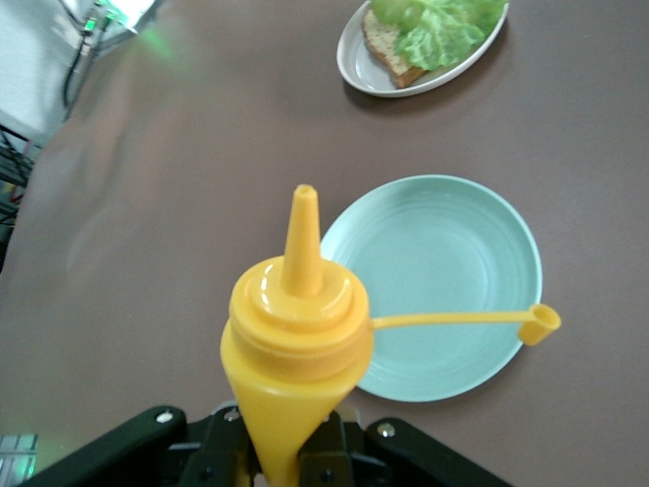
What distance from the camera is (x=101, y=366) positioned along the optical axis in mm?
499

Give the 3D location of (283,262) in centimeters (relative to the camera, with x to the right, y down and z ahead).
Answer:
(-1.1, 0.4, 9.9)

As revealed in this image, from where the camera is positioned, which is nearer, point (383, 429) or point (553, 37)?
point (383, 429)

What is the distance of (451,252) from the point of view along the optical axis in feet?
1.129

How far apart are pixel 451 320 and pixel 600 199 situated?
15.4cm

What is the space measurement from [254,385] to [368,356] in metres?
0.030

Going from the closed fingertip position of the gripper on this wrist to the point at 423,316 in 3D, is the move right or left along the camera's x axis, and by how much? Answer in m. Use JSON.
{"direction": "right", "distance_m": 0.091}

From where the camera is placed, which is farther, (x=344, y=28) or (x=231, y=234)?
(x=344, y=28)

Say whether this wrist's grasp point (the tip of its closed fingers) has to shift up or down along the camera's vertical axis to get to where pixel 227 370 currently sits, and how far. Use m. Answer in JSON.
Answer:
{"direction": "up", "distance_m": 0.028}

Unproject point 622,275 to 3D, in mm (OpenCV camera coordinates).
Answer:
(216, 22, 284)

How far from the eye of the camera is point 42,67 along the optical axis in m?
1.039

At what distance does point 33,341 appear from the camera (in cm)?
59.0

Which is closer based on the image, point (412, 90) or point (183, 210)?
point (412, 90)

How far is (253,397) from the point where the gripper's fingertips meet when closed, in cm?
7.0

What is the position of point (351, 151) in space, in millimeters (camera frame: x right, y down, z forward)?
(28, -108, 453)

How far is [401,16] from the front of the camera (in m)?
0.445

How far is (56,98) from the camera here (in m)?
1.053

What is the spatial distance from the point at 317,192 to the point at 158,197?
28.1cm

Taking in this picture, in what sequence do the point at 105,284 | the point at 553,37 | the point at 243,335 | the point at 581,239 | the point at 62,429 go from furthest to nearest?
the point at 105,284, the point at 62,429, the point at 553,37, the point at 581,239, the point at 243,335

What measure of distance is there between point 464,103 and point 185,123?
447mm

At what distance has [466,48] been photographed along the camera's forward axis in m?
0.396

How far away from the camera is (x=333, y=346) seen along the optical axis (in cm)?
9.2

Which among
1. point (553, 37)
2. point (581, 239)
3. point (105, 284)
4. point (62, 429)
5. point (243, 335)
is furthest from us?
point (105, 284)

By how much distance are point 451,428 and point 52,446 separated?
1.599ft

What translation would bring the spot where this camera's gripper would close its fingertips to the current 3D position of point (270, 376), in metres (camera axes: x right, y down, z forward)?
(-0.003, -0.028, -0.069)

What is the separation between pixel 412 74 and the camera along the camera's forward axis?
0.432m

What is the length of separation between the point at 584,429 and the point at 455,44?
36.4cm
